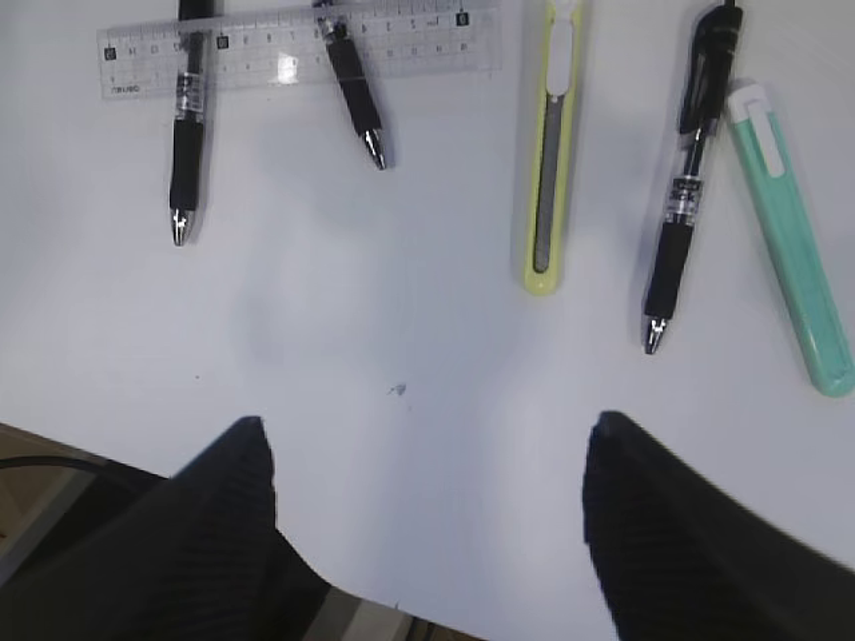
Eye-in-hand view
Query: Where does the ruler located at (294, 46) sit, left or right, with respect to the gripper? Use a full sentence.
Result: To grasp the ruler located at (294, 46), the jaws have to slide left.
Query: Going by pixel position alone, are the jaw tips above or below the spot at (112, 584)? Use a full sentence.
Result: In the photo, the jaw tips are above the spot at (112, 584).
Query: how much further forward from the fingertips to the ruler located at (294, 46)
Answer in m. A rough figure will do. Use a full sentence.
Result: Only counting the approach direction, the ruler located at (294, 46) is forward of the fingertip plane by 0.19m.
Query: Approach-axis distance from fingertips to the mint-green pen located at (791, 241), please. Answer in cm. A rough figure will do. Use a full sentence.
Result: Looking down the gripper's axis, the fingertips are behind the mint-green pen located at (791, 241) by 14cm.
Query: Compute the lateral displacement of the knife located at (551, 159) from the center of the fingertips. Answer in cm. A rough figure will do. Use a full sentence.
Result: The arm's lateral step to align the jaws with the knife located at (551, 159) is 5cm right.
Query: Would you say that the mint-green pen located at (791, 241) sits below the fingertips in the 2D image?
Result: Nope.
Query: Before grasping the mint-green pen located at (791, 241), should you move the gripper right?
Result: Yep
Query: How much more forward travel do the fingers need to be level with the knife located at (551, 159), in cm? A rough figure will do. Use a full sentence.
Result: The approach-axis offset between the TCP and the knife located at (551, 159) is 16cm.
